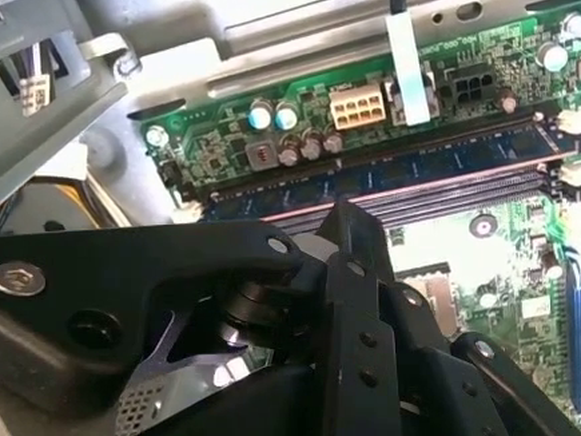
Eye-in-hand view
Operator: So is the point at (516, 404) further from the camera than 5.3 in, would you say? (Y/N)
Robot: N.
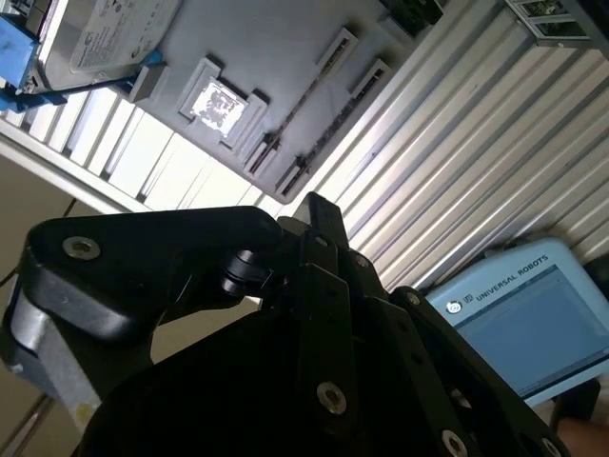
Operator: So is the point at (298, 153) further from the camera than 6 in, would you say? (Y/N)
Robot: Y.
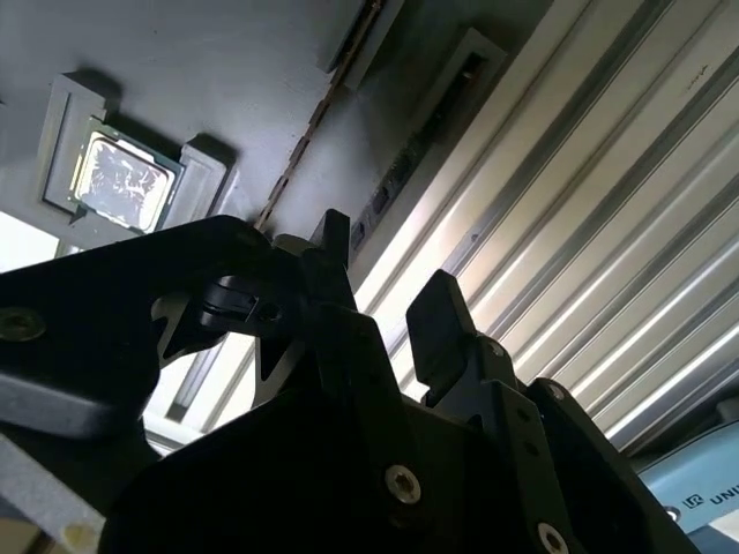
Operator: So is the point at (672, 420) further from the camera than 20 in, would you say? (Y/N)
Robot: N.
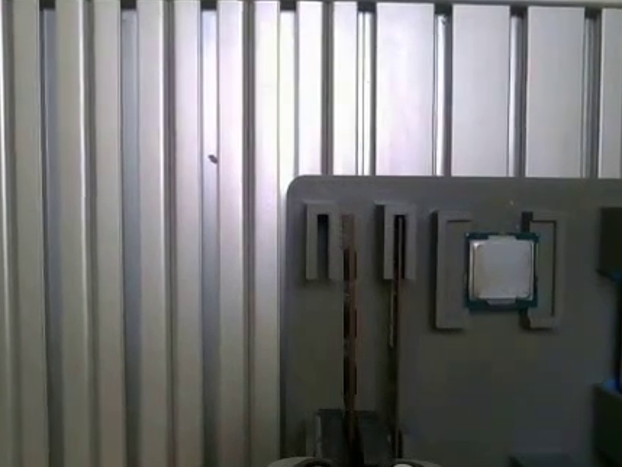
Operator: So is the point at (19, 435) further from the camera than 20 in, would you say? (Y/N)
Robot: N.
